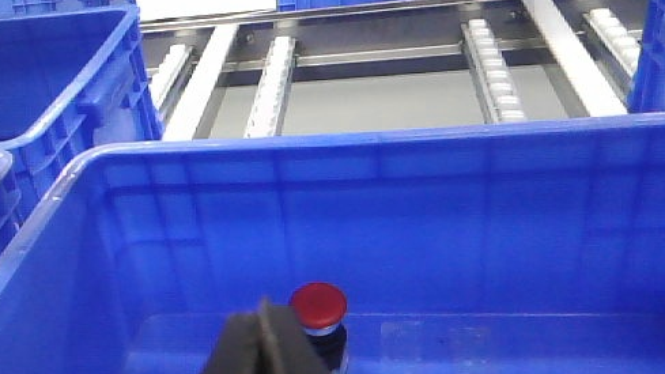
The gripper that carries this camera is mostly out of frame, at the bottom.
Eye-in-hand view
need to line the fingers up with the red button near (320, 302), which way, left or right?
Answer:
right
How far must the end effector move forward until its tips are level with the red button near (320, 302), in centimetres? A rough figure will do.
Answer:
approx. 29 cm
